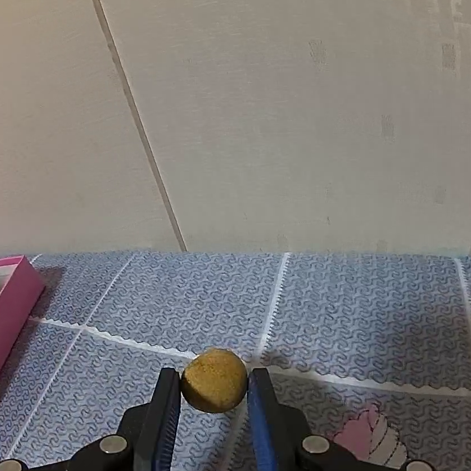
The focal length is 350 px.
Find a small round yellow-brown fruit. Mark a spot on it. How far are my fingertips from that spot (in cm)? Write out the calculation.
Where the fingertips would meet: at (216, 380), depth ≈ 12.9 cm
Small round yellow-brown fruit: at (215, 381), depth ≈ 11.8 cm
Ahead = object depth - fingertip depth = 11.8 - 12.9 = -1.1 cm
Right of the fingertips ≈ -0.1 cm
Down from the fingertips ≈ -0.3 cm
Straight-line distance = √(ahead² + right² + down²) = √((-1.1)² + (-0.1)² + (-0.3)²) = 1.1 cm
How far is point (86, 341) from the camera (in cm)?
20.2
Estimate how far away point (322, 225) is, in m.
0.21
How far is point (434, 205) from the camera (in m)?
0.17
